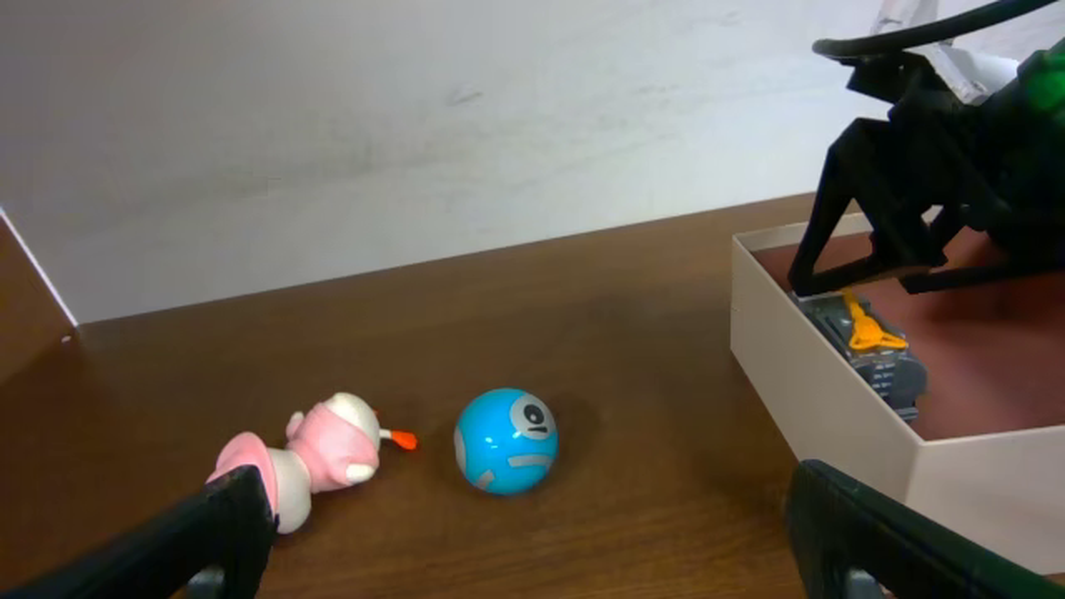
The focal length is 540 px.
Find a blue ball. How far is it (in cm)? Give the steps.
Location: (506, 441)
Opposite edges: (506, 388), (506, 495)
Span in the image = 495 - 388 = 107 px
Physical span ≈ 5.7 cm
Distance from the camera = focal length * physical span / span in the image = 540 * 5.7 / 107 = 28.8 cm
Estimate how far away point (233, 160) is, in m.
0.571
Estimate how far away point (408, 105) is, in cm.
55.4
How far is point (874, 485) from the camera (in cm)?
22.3
